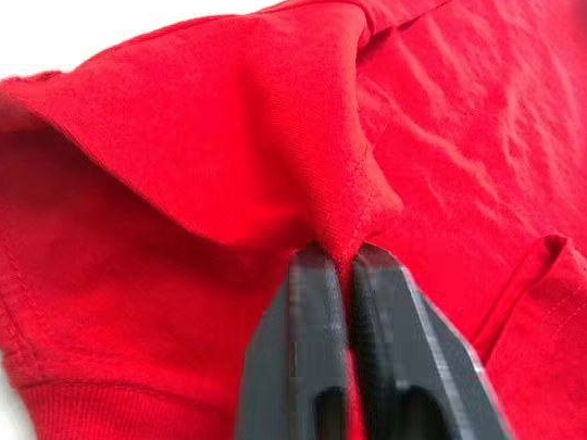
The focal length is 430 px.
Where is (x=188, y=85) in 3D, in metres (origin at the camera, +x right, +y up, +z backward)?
(-0.030, 0.038, -0.120)

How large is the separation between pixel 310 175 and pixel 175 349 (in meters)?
0.05

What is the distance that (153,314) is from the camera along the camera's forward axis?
0.10m

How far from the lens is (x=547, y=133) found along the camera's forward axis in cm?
21.1

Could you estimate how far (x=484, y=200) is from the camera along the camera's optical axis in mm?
169

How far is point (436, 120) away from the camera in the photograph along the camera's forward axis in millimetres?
181

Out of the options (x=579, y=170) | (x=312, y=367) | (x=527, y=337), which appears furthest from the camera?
(x=579, y=170)

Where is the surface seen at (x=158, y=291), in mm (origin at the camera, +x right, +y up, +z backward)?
(-34, -18, -107)

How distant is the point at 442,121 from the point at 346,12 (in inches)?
2.51

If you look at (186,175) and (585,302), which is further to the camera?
(585,302)

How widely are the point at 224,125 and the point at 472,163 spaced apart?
112mm

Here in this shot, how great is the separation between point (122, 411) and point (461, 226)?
12.6 centimetres

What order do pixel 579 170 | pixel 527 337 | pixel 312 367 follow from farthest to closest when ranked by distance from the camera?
pixel 579 170
pixel 527 337
pixel 312 367

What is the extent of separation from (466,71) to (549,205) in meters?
0.07

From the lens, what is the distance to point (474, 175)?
0.570 feet

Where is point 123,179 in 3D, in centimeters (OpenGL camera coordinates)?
(-4.1, 1.0, -10.2)

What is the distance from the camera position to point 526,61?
233 millimetres

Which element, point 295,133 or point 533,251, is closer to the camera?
point 295,133

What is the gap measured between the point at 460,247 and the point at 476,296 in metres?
0.02

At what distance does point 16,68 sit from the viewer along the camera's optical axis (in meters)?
0.12

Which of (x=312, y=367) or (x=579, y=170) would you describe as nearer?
(x=312, y=367)

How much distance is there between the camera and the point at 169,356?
100 millimetres

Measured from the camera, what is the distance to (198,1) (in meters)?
0.16
